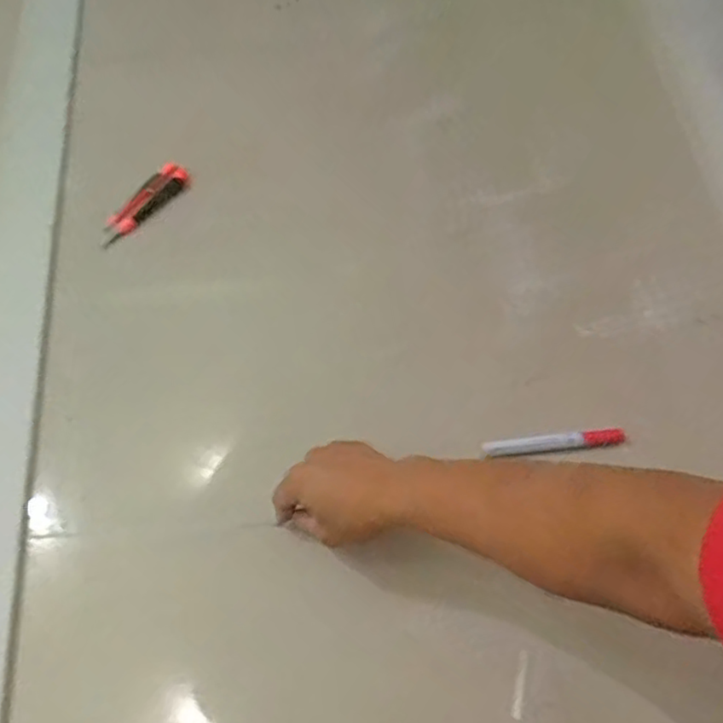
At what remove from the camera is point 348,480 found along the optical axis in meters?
0.546

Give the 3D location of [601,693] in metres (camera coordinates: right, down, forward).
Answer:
(0.206, 0.285, 0.576)

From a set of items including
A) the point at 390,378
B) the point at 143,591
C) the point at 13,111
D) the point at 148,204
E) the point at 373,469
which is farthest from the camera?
the point at 13,111

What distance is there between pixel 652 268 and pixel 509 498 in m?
0.452

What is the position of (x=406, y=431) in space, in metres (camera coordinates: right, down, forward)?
(0.050, 0.079, 0.751)

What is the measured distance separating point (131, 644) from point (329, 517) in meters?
0.271

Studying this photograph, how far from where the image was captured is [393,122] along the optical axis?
993mm

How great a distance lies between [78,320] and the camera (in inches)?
31.19

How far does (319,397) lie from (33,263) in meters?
0.413

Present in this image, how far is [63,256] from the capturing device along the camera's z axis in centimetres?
84.3

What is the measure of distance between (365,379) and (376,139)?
1.455 feet

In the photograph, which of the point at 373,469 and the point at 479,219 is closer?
the point at 373,469

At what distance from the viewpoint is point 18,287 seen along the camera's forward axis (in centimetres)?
83.7

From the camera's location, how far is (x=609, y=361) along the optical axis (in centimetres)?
74.5

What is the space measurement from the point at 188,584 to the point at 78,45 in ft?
2.817

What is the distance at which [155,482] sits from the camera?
28.16 inches

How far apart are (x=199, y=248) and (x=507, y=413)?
1.468 feet

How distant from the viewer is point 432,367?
755 mm

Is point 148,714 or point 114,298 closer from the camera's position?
point 148,714

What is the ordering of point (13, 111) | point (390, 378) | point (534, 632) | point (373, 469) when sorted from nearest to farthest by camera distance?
point (373, 469)
point (534, 632)
point (390, 378)
point (13, 111)

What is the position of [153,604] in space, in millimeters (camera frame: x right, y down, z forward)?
(-210, 246, 680)

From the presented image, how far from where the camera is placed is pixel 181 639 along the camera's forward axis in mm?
673

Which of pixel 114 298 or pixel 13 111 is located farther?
pixel 13 111
